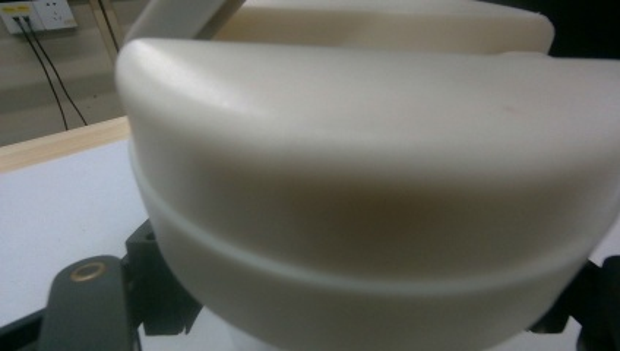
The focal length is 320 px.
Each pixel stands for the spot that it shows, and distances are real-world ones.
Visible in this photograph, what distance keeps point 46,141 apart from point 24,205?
0.142 meters

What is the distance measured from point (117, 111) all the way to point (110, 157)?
118.4 centimetres

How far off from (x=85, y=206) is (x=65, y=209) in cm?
1.2

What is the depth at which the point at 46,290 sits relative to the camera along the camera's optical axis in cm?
14.7

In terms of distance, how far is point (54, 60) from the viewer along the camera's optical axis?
1027 mm

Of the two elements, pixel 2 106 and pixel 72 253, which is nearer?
pixel 72 253

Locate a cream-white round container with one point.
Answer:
(366, 198)

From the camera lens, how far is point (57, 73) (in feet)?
3.435

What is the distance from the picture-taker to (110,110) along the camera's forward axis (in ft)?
3.965

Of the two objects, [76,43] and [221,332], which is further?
[76,43]

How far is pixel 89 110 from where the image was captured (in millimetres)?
1159

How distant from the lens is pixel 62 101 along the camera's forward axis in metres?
1.074

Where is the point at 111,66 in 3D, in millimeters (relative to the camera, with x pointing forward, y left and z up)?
(1149, 724, 399)

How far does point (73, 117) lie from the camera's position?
44.01 inches

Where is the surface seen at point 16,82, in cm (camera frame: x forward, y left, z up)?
(98.6, 91.7, 29.1)

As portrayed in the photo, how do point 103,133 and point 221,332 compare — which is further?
point 103,133

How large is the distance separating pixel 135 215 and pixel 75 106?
1.170 metres

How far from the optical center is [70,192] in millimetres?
204
